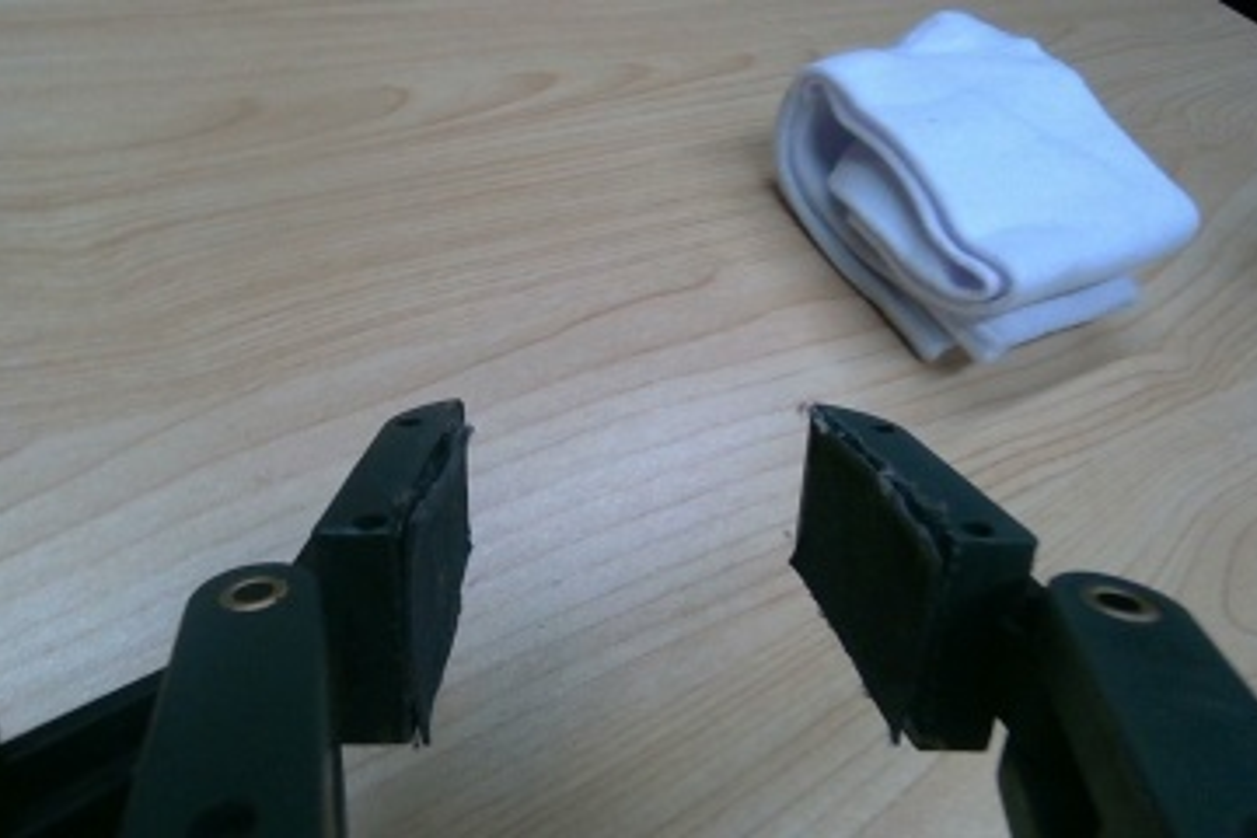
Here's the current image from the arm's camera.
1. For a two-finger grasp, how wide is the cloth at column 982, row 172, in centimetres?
9.5
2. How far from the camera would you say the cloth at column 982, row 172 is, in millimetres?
188
